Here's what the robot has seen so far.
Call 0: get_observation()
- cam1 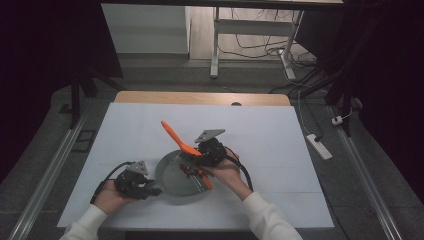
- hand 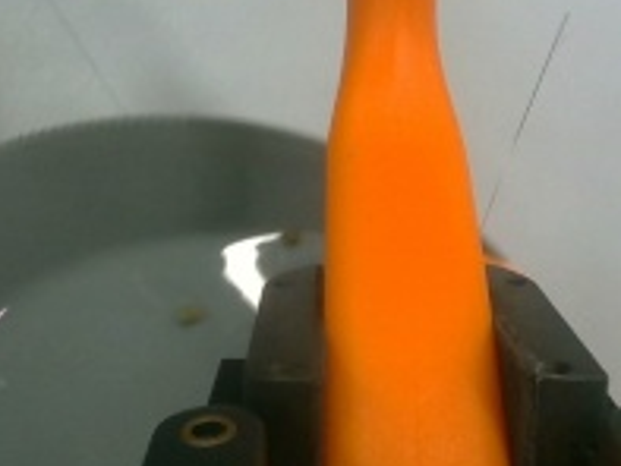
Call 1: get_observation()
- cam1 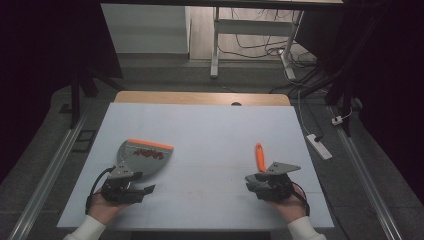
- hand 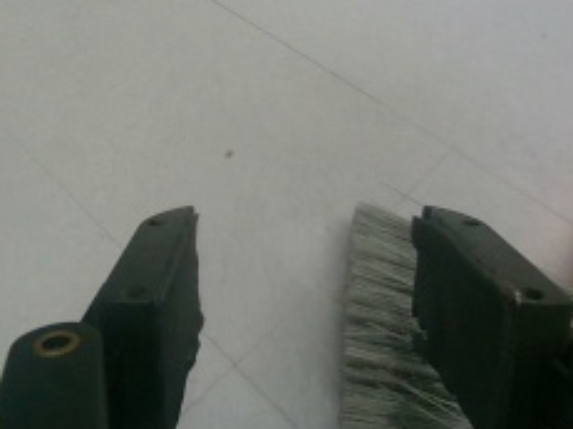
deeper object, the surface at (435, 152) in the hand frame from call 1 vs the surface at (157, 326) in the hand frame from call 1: The surface at (435, 152) in the hand frame from call 1.
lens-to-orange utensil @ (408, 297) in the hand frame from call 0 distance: 90 millimeters.
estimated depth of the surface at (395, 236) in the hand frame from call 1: 154 millimeters.
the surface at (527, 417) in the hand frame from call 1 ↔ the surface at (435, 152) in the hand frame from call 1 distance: 107 millimeters.
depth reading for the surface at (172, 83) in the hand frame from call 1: 190 millimeters.
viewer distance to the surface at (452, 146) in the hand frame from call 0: 115 millimeters.
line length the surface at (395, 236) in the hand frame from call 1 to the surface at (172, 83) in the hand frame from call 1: 96 millimeters.
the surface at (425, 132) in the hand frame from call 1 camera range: 174 millimeters.
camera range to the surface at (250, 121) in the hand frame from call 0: 239 millimeters.
